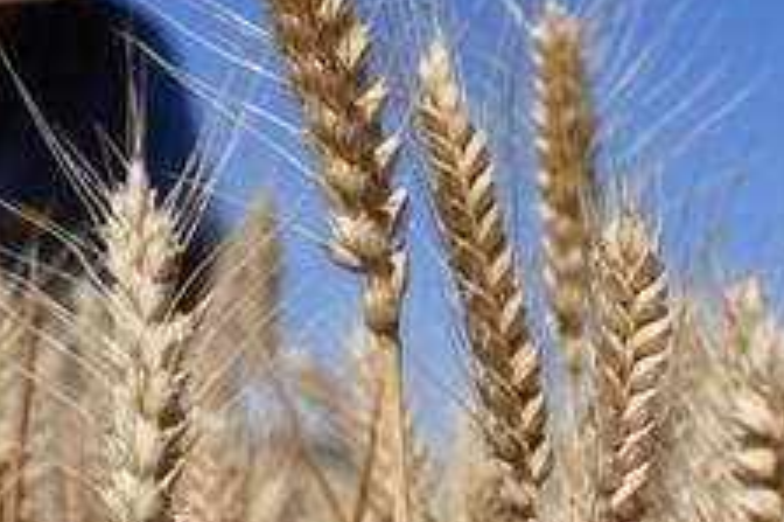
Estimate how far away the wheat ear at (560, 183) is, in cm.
44.3
